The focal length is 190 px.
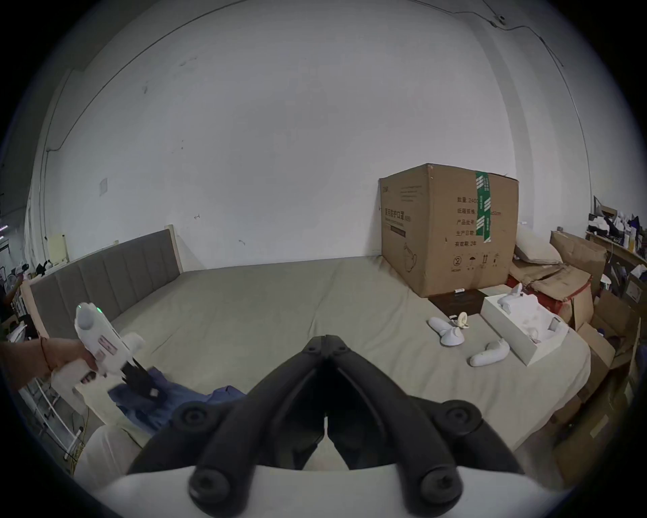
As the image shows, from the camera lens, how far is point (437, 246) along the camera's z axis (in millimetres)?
608

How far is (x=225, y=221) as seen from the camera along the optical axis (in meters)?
1.166

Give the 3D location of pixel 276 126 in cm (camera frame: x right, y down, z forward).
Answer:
(-29.1, -83.2, 99.0)

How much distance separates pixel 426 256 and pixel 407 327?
0.271 meters

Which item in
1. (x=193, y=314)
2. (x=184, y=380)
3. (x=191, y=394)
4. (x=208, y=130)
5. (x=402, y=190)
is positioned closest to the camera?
(x=191, y=394)

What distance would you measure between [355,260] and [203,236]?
1068 mm

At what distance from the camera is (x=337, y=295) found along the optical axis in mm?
750

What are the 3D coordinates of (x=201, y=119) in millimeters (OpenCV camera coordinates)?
(-870, -997, 939)

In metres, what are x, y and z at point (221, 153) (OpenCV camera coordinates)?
(-0.678, -0.702, 1.030)

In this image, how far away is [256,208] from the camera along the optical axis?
114.5cm

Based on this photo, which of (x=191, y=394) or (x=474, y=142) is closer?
(x=191, y=394)

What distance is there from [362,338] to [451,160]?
1.332 metres

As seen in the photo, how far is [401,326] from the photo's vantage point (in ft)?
1.709

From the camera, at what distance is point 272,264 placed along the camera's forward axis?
4.032ft

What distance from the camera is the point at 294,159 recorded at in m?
1.059

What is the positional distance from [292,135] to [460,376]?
134.6 cm

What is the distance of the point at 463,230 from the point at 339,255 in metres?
0.778

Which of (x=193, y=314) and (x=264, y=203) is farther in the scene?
(x=264, y=203)

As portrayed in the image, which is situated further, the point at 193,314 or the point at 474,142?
the point at 474,142

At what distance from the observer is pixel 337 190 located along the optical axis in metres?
1.120

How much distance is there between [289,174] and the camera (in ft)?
3.570

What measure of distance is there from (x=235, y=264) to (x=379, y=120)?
4.477 feet

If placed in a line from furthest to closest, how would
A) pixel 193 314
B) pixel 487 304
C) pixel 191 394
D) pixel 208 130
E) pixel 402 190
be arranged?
pixel 208 130, pixel 402 190, pixel 193 314, pixel 487 304, pixel 191 394
